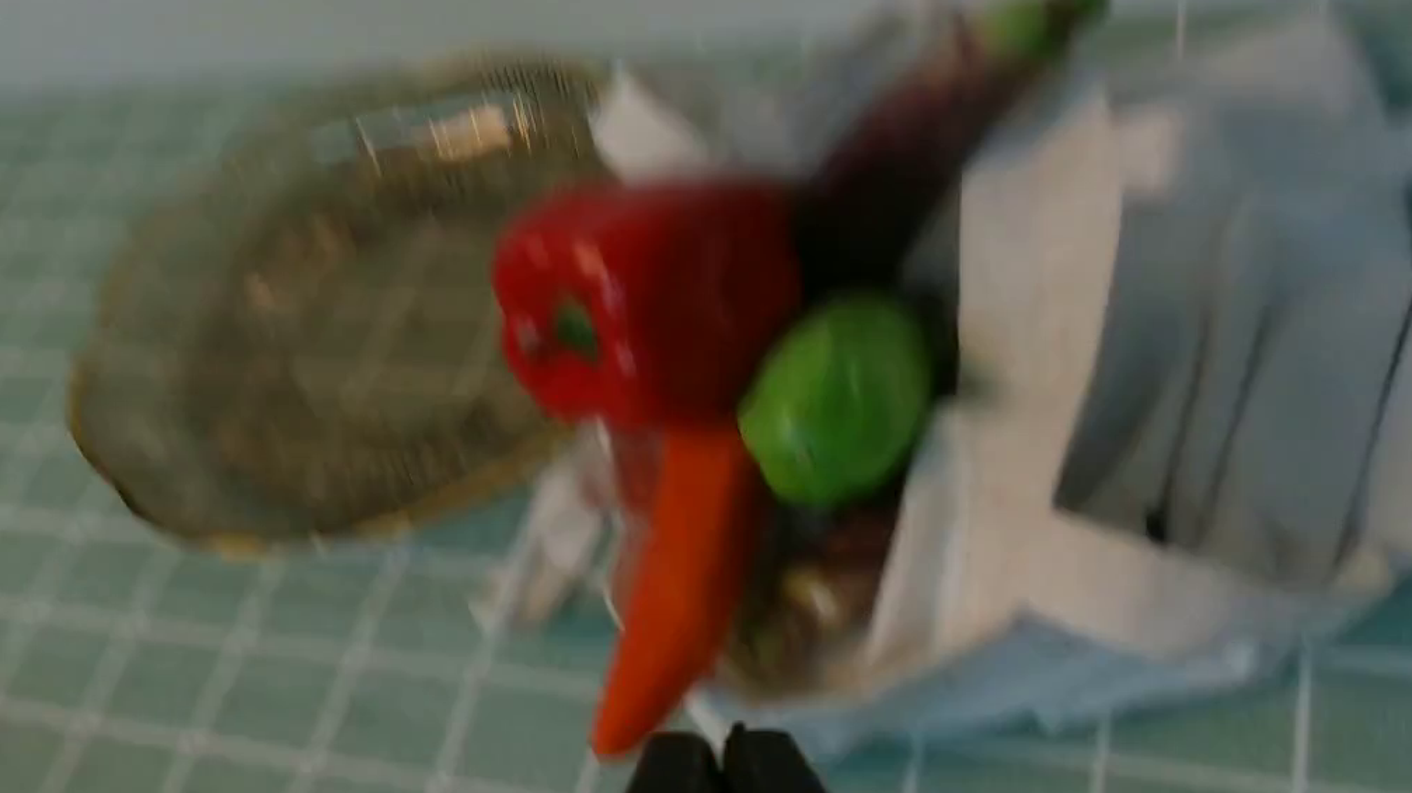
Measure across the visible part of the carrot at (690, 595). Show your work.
Real span: about 2.9 cm
Edge pixels: (634, 581), (736, 607)
Span in pixels = sqrt((736 - 634)^2 + (607 - 581)^2) = 105 px
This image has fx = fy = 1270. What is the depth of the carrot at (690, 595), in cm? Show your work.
Depth = focal length * real span / span in pixels = 1270 * 2.9 / 105 = 35.1 cm
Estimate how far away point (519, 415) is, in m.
0.45
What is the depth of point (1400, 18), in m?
0.45
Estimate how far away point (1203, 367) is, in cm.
38.1
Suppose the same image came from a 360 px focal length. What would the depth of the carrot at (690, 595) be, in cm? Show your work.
Depth = focal length * real span / span in pixels = 360 * 2.9 / 105 = 9.9 cm
